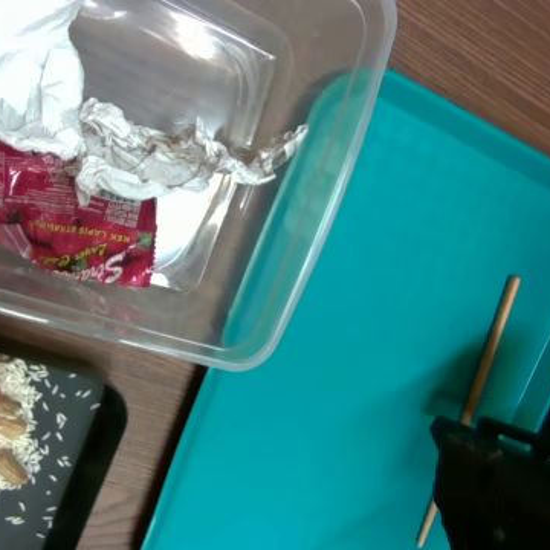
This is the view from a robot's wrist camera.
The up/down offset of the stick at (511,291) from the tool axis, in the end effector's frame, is 11 cm down.
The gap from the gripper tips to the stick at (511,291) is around 39 cm.
